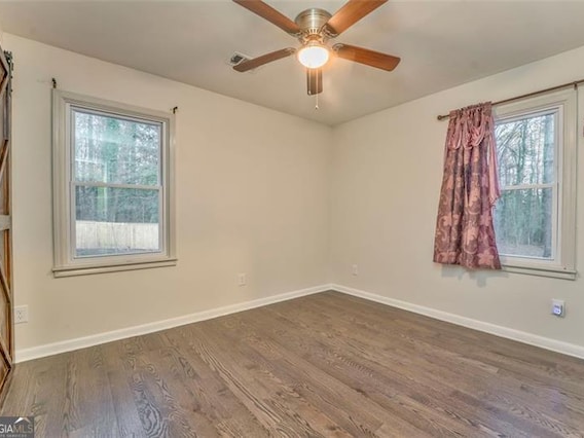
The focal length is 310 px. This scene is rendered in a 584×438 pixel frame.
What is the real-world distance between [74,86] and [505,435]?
3.84 meters

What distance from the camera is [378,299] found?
389cm

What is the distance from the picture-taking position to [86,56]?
2.65 m

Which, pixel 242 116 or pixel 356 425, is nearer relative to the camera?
pixel 356 425

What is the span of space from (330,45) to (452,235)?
2.15 metres

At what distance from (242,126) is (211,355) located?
2.47m

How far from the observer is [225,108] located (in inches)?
137

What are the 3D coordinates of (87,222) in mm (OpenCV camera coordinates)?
(-1795, 32, 2745)

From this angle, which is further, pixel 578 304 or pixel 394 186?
pixel 394 186

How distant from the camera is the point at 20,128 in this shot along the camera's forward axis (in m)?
2.41

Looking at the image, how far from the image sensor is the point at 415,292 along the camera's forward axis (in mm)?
3522

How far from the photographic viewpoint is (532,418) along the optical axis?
1.70 metres

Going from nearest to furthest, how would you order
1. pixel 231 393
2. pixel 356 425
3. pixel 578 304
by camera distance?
pixel 356 425, pixel 231 393, pixel 578 304

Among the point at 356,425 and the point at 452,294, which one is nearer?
the point at 356,425

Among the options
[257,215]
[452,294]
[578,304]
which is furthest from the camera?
[257,215]

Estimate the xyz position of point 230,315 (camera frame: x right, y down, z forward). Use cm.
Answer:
(-68, 108, 344)

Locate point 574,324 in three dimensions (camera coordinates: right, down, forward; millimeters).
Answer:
(2298, 857, 2434)

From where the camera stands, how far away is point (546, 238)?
2.62 meters

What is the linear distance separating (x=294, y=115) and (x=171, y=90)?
63.6 inches

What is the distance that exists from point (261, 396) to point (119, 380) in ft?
3.31

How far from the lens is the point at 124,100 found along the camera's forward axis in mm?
2852

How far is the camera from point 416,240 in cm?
352

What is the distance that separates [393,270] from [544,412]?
2.09 metres
